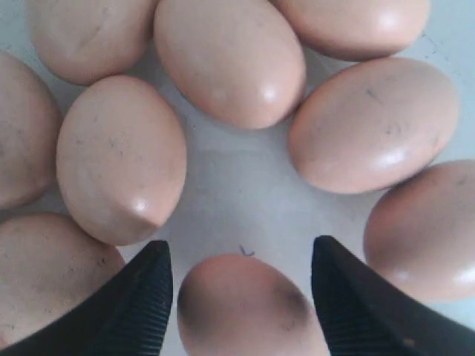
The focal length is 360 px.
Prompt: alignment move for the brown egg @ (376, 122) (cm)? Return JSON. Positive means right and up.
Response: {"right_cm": 3.9, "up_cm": 4.8}

